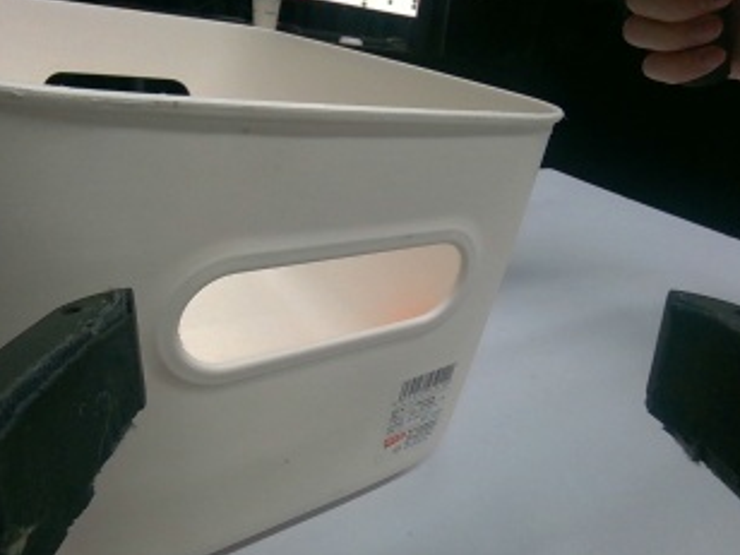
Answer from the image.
**Say how far pixel (702, 347) is from pixel (159, 183). Give it in mm. Roughly is fine. Digits only.**
92

**Say how far pixel (361, 363) is from pixel (488, 392). Give it in mm. Roughly is fine. Digits only.**
137

**Say how far pixel (37, 90) is from pixel (424, 491). Give it in mm. Roughly is fine. Digits only.**
187

**How far from the camera would you say pixel (493, 455) is? Give it in mm. Roughly is fine. Digits only.**
234

**Say the depth of pixel (424, 491). Give it in mm. Roughly is fine. Digits only.**
208

**Of the two, pixel (159, 183) and pixel (361, 363), which is closest to the camera?**
pixel (159, 183)

**Pixel (37, 90) is how far from the camera? Give it in mm. Roughly is fine. Digits only.**
81

